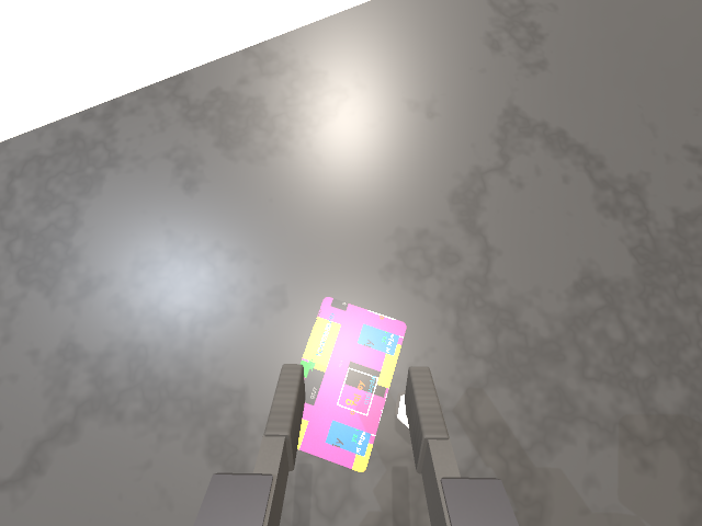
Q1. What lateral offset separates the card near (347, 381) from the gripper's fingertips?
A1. left 0.4 centimetres

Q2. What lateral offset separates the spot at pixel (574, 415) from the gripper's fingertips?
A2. right 12.8 centimetres

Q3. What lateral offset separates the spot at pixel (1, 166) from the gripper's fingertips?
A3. left 24.0 centimetres

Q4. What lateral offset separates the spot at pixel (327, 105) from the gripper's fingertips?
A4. left 2.0 centimetres

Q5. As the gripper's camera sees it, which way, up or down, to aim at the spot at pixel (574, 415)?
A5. down

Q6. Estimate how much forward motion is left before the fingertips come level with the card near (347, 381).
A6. 3.8 centimetres

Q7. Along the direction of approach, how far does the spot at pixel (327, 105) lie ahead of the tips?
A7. 16.4 centimetres

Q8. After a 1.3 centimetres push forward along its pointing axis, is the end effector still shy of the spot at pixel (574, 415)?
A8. yes

